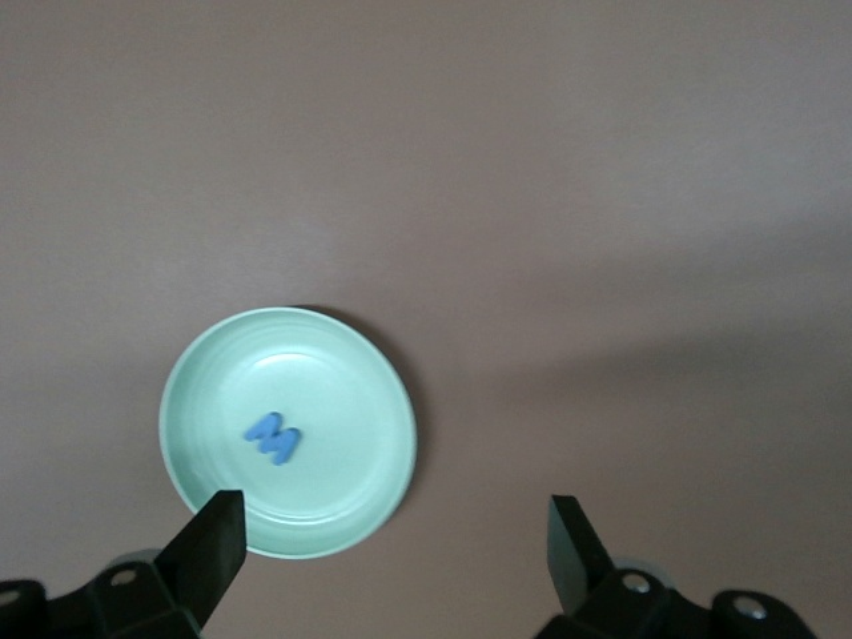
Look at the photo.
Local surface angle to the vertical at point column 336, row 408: 89 deg
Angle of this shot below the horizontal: 83 deg
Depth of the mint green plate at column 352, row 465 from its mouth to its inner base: 2.3 cm
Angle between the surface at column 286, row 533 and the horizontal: 36 deg
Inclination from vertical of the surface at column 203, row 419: 69 deg
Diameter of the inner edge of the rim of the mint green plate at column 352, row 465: 19.1 cm
